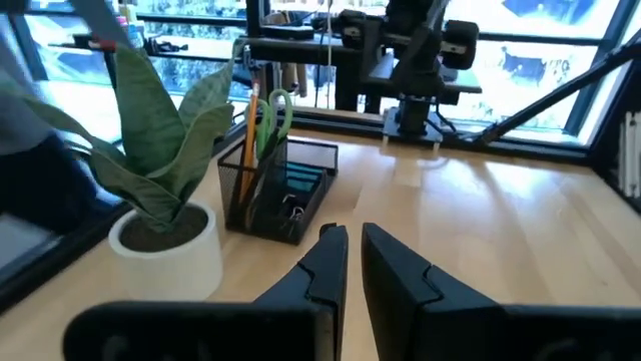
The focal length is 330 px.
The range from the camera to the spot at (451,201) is 50.4 cm.
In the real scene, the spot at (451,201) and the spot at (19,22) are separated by 467.8 cm, point to point.
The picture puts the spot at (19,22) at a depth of 332.0 cm.
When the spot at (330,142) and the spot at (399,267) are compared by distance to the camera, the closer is the spot at (399,267).
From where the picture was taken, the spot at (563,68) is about 284.7 cm away.
